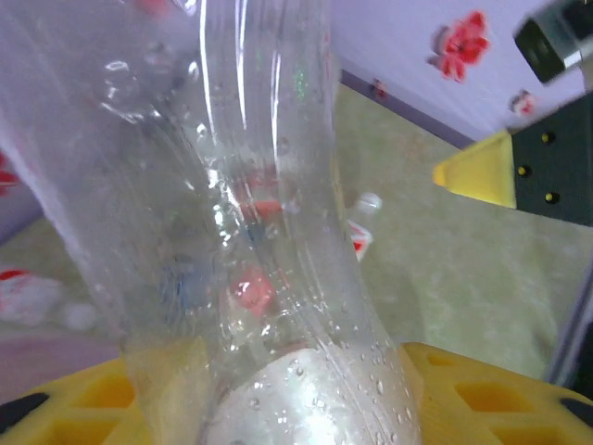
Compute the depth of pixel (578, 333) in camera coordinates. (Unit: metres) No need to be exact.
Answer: Approximately 0.51 metres
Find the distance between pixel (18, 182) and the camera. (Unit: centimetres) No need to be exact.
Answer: Approximately 51 centimetres
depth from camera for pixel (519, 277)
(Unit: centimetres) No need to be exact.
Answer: Approximately 54 centimetres
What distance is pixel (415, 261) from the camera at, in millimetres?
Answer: Approximately 549 millimetres
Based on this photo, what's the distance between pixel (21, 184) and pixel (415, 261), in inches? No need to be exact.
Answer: Approximately 23 inches
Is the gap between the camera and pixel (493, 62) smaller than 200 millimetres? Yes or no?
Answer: No
